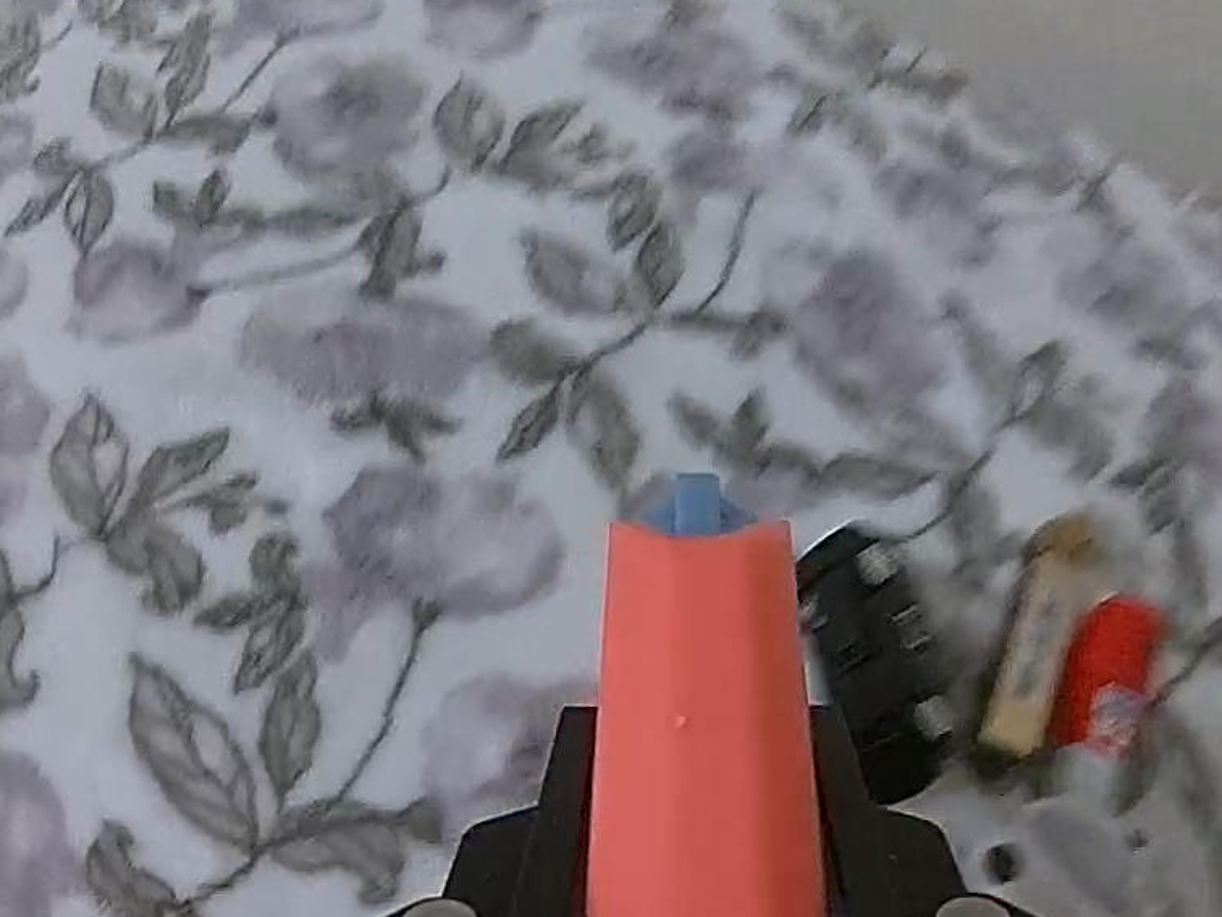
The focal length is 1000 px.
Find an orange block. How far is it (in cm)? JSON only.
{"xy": [707, 900], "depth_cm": 7.6}
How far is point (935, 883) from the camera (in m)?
0.084
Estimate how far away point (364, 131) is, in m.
0.343
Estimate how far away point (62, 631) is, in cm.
23.0
